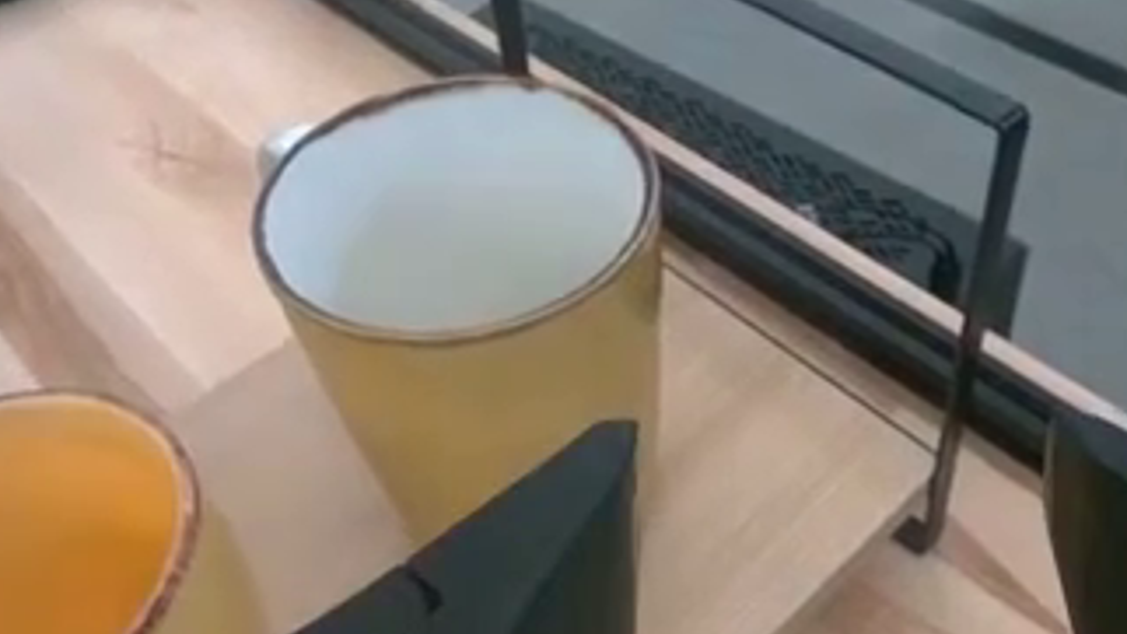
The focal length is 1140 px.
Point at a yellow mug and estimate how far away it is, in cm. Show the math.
Location: (456, 225)
Edges: (296, 335), (658, 271)
Span in the image = sqrt((658 - 296)**2 + (335 - 271)**2) = 368 px
True span ~ 8.1 cm
Depth = focal length * true span / span in the image = 1140 * 8.1 / 368 = 25.1 cm
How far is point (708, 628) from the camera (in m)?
0.31
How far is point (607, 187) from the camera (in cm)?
27.0
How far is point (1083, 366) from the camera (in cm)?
151.4
